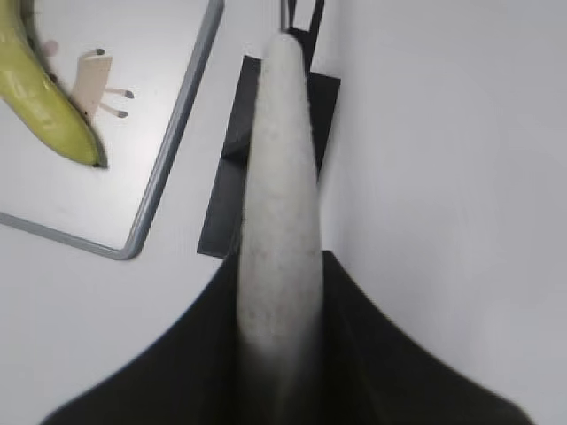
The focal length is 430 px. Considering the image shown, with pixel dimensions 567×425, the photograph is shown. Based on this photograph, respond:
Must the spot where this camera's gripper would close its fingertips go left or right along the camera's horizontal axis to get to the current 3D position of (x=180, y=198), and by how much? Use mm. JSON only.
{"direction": "left", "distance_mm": 80}

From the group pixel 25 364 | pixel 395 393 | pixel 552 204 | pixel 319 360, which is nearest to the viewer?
pixel 395 393

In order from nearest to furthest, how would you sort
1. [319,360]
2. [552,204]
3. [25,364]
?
1. [319,360]
2. [25,364]
3. [552,204]

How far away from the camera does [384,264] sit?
1.127 feet

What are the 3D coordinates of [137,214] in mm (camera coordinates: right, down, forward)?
(-111, 14, 327)

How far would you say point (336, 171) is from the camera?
0.343 meters

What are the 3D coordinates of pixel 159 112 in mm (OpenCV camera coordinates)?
(-96, -63, 330)

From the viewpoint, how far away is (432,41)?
0.350 m

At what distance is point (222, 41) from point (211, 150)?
0.085 m

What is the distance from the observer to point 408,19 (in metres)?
0.349

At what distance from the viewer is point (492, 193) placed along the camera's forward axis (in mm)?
350

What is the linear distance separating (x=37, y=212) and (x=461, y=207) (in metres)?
0.324

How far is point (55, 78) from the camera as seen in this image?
1.069ft

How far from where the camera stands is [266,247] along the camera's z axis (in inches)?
3.71

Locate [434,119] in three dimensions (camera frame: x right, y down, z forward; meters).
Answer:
(0.119, -0.062, 0.349)

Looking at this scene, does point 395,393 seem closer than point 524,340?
Yes

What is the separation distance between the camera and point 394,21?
13.70 inches

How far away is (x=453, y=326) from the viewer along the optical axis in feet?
1.134

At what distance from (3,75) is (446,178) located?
32.8cm

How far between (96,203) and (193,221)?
7.2cm

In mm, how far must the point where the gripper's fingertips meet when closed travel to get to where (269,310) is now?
33

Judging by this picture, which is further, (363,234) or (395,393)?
(363,234)

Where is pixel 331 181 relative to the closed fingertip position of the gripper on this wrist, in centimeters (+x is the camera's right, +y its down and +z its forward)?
(3.8, -3.7, 22.2)

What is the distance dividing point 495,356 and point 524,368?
2.6cm

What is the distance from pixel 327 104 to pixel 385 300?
0.529 ft

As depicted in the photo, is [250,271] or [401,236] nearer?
[250,271]

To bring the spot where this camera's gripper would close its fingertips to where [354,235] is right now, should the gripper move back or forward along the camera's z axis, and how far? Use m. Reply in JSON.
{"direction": "forward", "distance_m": 0.222}
